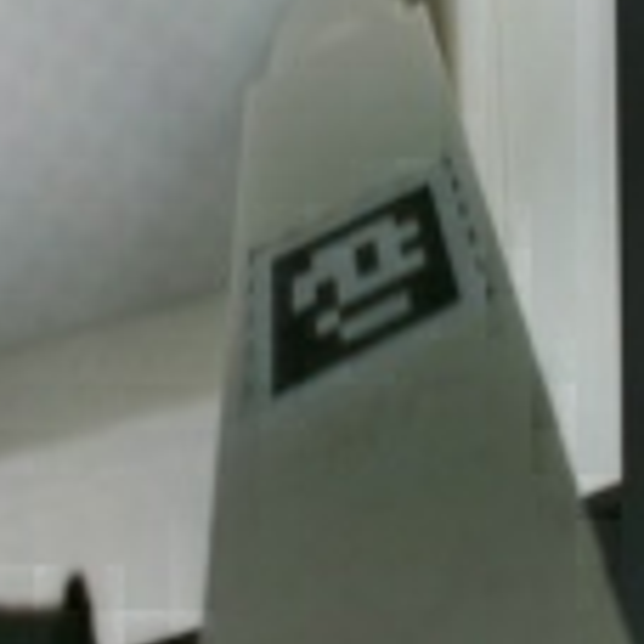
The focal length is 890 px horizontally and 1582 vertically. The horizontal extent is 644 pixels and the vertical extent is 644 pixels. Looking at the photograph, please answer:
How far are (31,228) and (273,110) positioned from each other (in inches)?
2.70

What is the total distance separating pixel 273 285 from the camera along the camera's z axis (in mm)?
104

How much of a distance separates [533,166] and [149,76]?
0.075 meters

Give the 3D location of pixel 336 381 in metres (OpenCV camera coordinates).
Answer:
(0.001, 0.003, 0.090)

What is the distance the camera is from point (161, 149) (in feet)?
0.589

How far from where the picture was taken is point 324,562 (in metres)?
0.075

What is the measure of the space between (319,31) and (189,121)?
3.3cm

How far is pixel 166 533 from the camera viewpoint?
0.173m

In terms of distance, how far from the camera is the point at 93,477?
0.560 ft

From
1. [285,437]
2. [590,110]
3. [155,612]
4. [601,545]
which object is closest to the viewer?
[285,437]

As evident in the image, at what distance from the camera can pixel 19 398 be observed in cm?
17.9

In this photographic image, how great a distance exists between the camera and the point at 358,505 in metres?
0.078

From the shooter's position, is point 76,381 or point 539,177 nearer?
point 539,177

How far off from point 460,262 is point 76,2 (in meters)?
0.102

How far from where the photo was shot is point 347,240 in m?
0.107

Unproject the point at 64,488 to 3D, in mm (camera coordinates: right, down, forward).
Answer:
(-47, 17, 171)

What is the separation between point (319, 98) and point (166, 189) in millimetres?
55

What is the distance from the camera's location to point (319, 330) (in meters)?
0.096

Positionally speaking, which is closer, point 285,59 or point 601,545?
point 285,59

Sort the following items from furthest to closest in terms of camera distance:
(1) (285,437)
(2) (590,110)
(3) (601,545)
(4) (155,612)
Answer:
(3) (601,545) → (4) (155,612) → (2) (590,110) → (1) (285,437)

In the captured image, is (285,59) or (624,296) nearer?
(285,59)

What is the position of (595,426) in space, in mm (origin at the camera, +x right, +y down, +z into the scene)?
(53, 11, 169)
